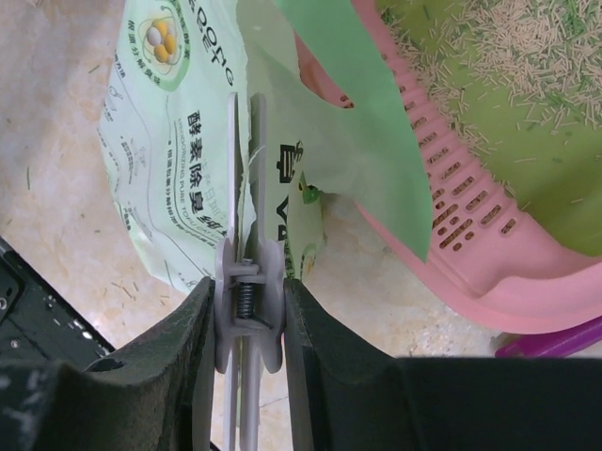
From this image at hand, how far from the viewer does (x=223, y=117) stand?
19.2cm

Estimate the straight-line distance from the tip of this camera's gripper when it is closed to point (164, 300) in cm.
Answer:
29.6

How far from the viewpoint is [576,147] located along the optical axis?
0.32 metres

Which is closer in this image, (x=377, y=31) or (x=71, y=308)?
(x=377, y=31)

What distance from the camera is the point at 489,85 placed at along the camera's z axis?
333 millimetres

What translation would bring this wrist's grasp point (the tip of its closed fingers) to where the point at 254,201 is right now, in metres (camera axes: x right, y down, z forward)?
(0.000, -0.030, -0.001)

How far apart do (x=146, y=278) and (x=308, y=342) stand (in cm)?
36.7

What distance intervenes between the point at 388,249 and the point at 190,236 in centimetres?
19.2

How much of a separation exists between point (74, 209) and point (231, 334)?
14.79 inches

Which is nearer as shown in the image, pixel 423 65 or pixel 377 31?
pixel 377 31

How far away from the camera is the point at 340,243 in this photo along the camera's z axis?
369mm

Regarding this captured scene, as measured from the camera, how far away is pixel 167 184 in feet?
0.77

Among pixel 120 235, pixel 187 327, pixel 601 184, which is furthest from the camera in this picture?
pixel 120 235

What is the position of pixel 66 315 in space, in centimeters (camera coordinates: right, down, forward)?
(-26.6, 10.2, 43.6)

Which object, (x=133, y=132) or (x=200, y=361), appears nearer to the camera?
(x=200, y=361)

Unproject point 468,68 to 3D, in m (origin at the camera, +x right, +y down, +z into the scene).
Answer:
(0.133, -0.126, 0.336)

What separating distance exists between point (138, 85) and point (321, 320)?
0.641 feet

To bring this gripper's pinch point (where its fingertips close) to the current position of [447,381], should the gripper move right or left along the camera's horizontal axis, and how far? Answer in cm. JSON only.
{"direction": "right", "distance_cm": 2.9}

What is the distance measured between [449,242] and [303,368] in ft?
0.66

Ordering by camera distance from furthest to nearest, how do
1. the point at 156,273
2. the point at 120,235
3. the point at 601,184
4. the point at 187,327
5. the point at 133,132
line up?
1. the point at 120,235
2. the point at 601,184
3. the point at 156,273
4. the point at 133,132
5. the point at 187,327

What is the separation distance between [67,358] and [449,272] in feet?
1.37

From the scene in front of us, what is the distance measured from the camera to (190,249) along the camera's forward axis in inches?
9.40

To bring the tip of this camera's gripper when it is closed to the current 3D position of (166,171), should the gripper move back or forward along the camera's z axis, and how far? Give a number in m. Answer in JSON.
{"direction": "forward", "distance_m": 0.086}

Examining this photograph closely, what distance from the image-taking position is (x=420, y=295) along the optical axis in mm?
356

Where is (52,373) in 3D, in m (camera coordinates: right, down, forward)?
(-0.021, 0.012, 0.032)

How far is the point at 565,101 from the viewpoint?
1.062 feet

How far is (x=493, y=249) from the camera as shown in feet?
0.83
